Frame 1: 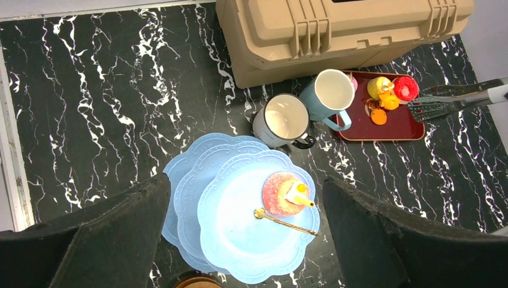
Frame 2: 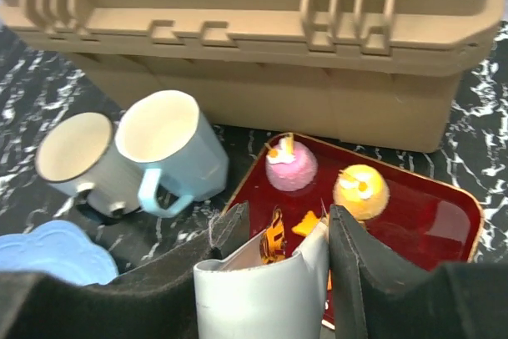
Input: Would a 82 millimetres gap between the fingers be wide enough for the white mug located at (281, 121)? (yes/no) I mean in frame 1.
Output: no
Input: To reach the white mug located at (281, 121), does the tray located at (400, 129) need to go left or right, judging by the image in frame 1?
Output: left
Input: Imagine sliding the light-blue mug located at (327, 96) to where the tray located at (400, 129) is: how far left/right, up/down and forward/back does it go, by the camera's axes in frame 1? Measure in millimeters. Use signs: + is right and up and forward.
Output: [+228, -52, +149]
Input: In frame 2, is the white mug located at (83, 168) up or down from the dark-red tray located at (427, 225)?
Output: up
